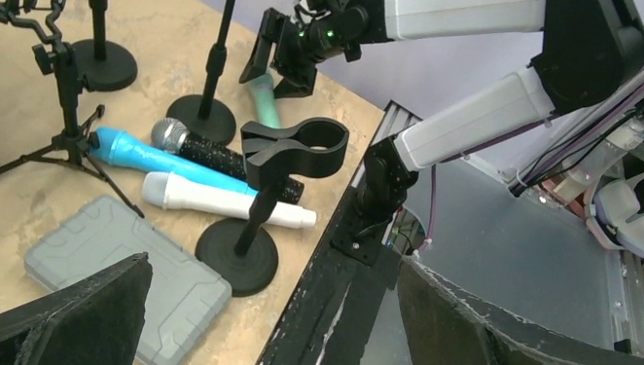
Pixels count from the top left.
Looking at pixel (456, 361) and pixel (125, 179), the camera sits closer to pixel (456, 361).
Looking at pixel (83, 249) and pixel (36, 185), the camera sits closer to pixel (83, 249).
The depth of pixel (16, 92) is 561 mm.
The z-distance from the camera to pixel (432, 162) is 530 mm.
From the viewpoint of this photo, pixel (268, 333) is 501 mm away.
